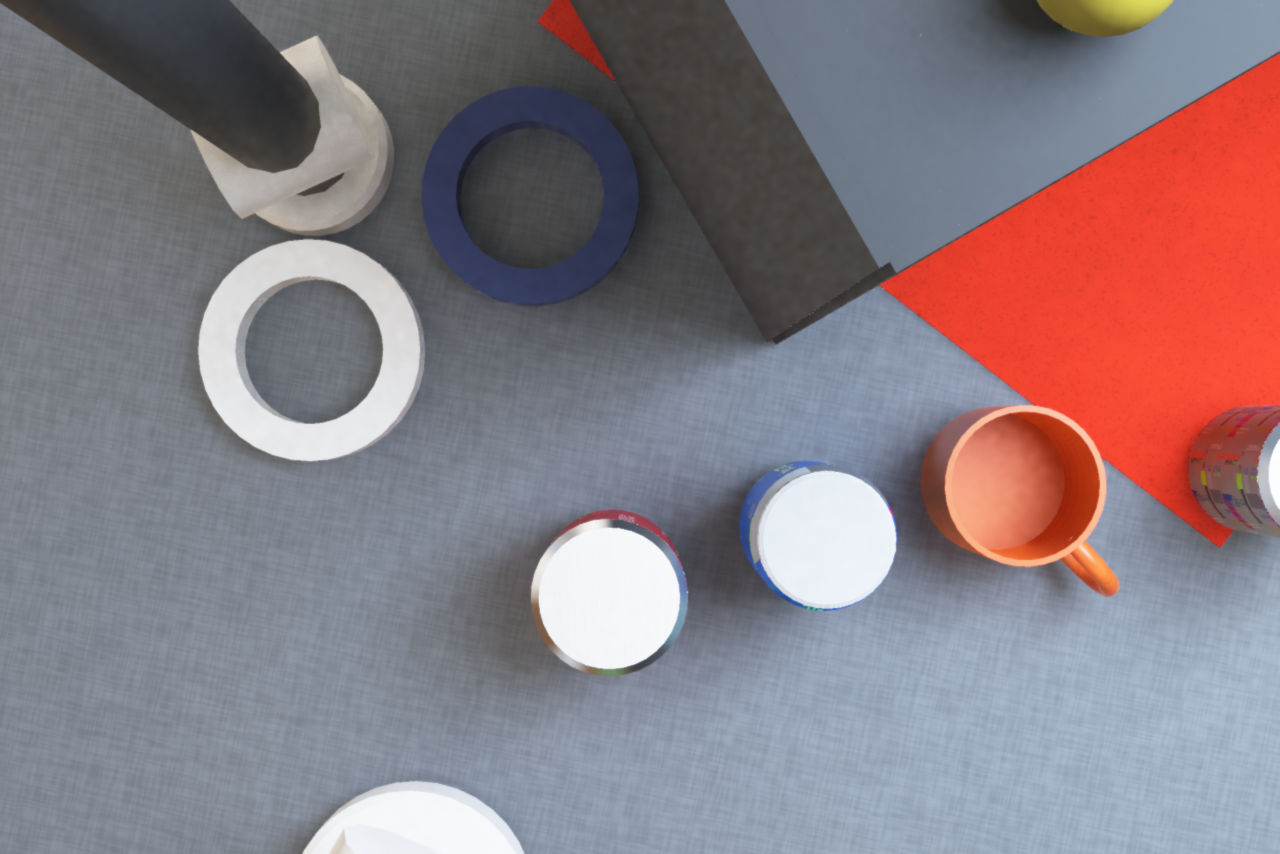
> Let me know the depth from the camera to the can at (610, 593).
about 90.6 centimetres
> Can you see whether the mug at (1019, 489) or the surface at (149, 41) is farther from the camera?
the mug at (1019, 489)
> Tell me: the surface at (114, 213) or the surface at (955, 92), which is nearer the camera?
the surface at (955, 92)
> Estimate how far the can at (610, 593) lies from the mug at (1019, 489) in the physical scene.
about 24.2 centimetres
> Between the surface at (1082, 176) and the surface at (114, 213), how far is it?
about 50.8 centimetres
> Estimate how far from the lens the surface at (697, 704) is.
about 101.6 centimetres
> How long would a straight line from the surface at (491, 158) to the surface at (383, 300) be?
about 9.6 centimetres
